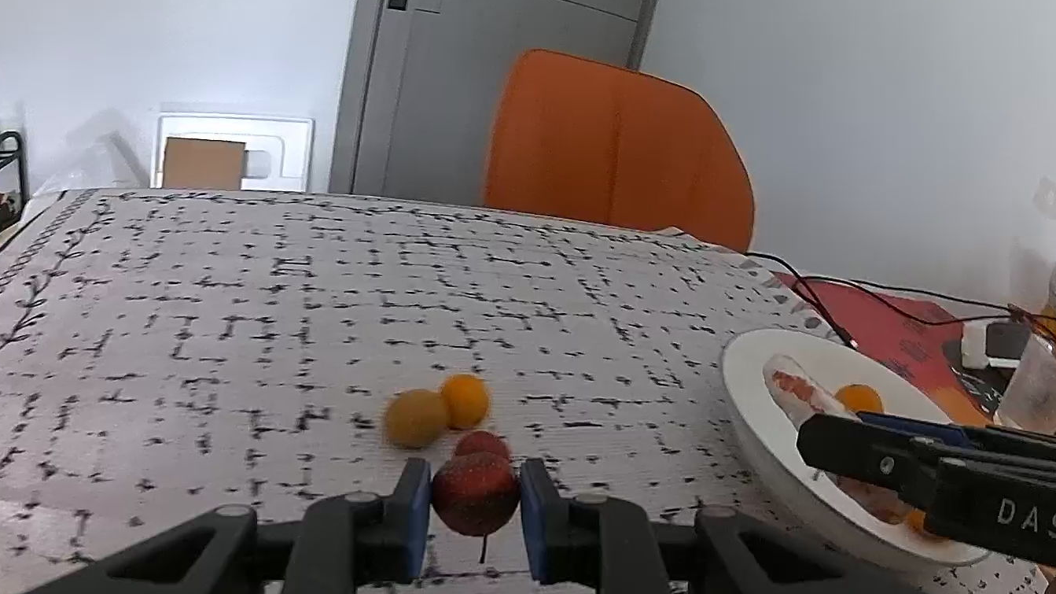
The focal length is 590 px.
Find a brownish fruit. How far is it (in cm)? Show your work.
Location: (472, 491)
Endpoints: (475, 453), (475, 536)
Span in pixels = 536 - 453 = 83 px
Physical span ≈ 2.0 cm
Depth = focal length * physical span / span in pixels = 590 * 2.0 / 83 = 14.2 cm
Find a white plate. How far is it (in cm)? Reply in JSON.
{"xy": [896, 541], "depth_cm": 19.2}
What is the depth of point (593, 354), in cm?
34.7
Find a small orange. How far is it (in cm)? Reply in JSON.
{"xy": [464, 392], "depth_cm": 26.1}
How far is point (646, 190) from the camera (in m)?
0.856
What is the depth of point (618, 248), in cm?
52.8
